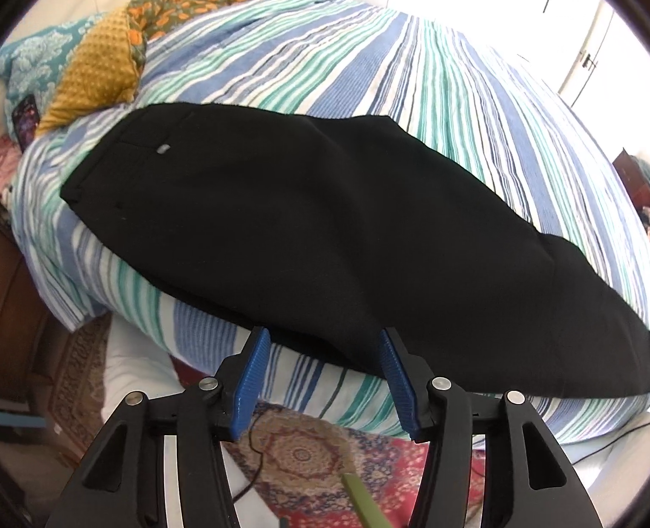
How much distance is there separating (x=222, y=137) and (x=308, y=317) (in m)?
0.170

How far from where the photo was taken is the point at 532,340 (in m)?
0.156

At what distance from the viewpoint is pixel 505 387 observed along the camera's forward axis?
0.452ft

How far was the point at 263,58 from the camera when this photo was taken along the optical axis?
0.363 m

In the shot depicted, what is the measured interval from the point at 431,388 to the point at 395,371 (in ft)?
0.065

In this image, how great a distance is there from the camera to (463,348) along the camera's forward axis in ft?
0.493

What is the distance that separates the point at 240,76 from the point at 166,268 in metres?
0.360

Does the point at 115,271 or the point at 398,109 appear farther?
the point at 398,109

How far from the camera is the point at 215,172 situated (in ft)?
0.614

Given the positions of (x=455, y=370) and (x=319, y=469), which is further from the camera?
(x=319, y=469)

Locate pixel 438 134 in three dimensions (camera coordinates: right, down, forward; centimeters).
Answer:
(15.4, -17.6, 30.2)

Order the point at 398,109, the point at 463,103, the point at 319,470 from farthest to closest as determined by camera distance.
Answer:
the point at 319,470, the point at 463,103, the point at 398,109

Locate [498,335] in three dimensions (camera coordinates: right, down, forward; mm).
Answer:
(126, 52, 156)

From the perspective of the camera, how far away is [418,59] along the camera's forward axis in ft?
1.474

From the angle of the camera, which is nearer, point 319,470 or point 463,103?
point 463,103

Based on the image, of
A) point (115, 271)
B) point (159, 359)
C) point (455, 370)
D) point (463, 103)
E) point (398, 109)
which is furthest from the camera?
point (463, 103)

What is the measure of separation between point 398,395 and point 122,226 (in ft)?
0.668

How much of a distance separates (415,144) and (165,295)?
0.866 ft

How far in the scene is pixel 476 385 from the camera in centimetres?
14.0

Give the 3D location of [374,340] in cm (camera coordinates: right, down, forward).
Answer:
(2.9, 4.6, 15.0)

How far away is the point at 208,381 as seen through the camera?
0.074m

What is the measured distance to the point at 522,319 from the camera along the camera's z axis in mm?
164

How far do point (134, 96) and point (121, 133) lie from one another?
23.7 centimetres
